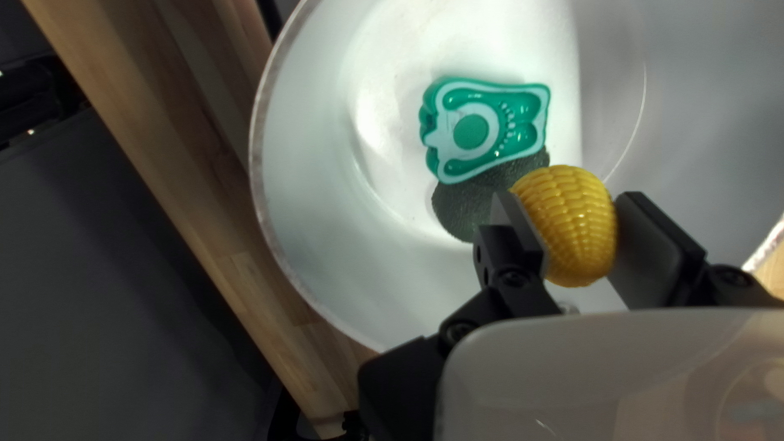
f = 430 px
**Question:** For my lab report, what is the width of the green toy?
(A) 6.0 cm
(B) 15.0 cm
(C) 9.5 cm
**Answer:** (A)

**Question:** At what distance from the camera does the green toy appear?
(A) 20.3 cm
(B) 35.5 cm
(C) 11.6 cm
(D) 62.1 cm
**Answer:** (A)

